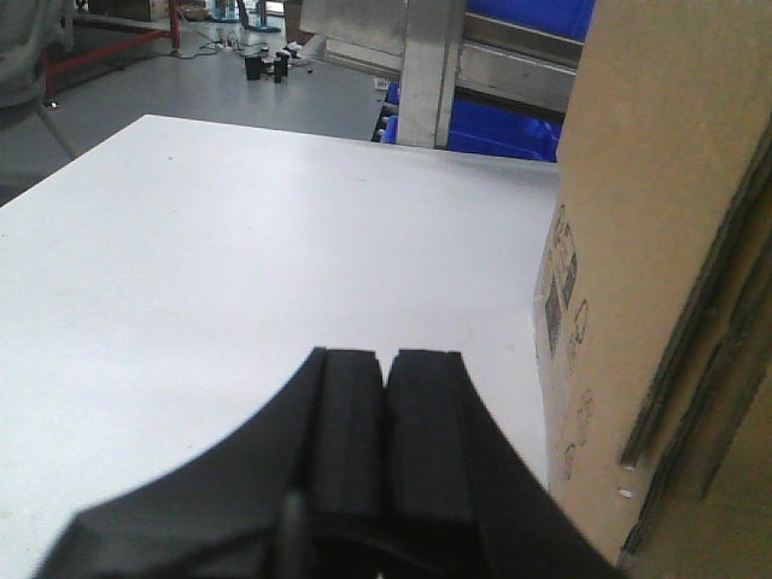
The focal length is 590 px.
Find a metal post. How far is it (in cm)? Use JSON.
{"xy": [430, 74], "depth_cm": 70.8}
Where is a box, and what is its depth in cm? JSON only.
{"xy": [658, 241], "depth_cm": 17.0}
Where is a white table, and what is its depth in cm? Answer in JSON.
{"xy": [241, 267], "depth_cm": 46.5}
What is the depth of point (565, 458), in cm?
26.9
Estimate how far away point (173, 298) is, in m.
0.418
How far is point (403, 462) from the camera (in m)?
0.079
